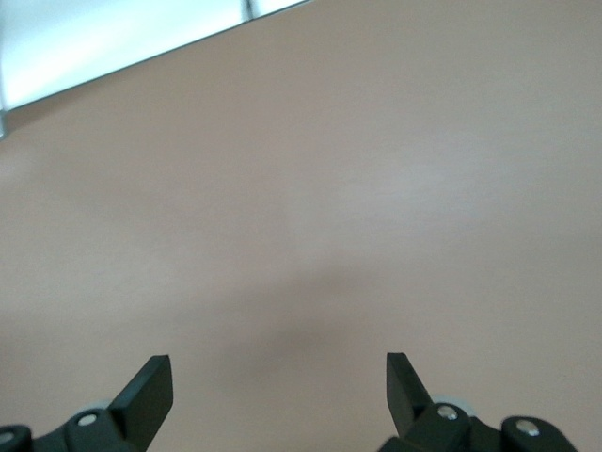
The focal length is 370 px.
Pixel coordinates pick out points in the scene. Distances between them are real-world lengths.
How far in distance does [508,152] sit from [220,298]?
47.8 cm

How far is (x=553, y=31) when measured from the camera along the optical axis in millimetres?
523

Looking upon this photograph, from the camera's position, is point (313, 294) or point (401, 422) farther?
point (313, 294)

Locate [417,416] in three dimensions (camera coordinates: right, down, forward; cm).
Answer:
(3.6, 5.9, 11.3)

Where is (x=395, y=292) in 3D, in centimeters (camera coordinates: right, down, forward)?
(13.4, 9.4, 52.8)

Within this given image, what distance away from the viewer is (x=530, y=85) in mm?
518

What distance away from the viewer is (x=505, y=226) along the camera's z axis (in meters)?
0.509

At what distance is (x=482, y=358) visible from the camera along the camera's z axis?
49.5cm

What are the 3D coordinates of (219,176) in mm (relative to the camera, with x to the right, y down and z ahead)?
(-134, -82, 584)

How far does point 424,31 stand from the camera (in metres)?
0.555

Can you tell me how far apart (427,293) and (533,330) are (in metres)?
0.146

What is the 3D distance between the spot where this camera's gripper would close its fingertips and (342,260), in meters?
0.388

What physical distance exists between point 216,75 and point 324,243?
1.096 ft

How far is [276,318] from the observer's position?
1.823ft

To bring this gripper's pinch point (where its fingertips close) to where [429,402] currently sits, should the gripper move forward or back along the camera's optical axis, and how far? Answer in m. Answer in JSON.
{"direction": "back", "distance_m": 0.050}

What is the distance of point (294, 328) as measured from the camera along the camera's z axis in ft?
1.804

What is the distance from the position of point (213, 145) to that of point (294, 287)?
0.866ft

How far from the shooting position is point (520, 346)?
0.489m

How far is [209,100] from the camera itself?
60.2 centimetres

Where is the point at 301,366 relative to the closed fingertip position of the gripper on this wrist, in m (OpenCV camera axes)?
(0.008, 0.149, 0.380)

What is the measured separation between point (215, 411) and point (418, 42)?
2.115 feet

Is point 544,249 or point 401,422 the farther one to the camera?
point 544,249

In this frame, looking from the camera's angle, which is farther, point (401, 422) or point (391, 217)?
point (391, 217)

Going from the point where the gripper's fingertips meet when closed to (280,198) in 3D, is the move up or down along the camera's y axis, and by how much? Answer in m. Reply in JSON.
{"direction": "up", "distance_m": 0.105}

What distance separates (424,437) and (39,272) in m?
0.712
